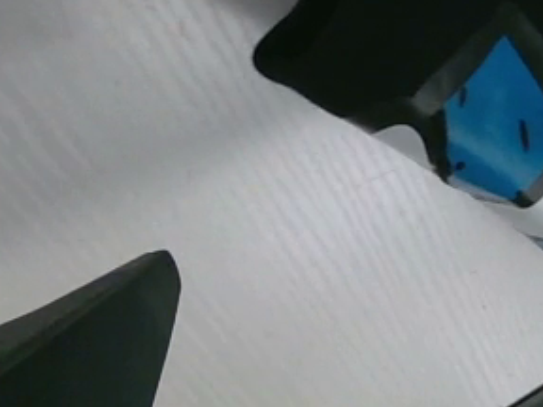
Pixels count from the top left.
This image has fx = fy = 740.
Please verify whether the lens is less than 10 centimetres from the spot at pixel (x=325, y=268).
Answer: No
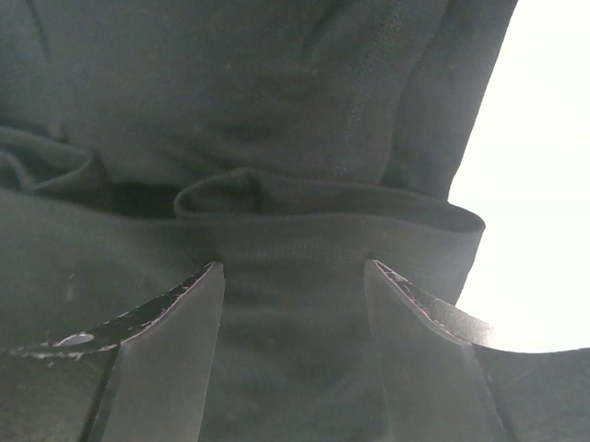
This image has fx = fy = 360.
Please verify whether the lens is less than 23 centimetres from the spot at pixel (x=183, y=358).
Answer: Yes
